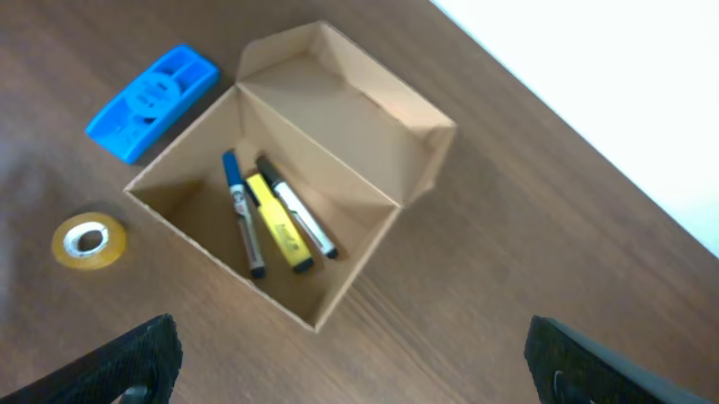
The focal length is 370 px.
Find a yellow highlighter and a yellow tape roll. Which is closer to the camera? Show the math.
Yellow highlighter: at (283, 230), depth ≈ 39.3 cm
Yellow tape roll: at (93, 223), depth ≈ 35.1 cm
Comparison: 35.1 < 39.3
Closer: yellow tape roll
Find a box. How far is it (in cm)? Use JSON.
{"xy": [316, 108], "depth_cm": 36.8}
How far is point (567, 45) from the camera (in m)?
0.476
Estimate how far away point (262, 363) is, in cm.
36.5
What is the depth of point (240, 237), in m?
0.394
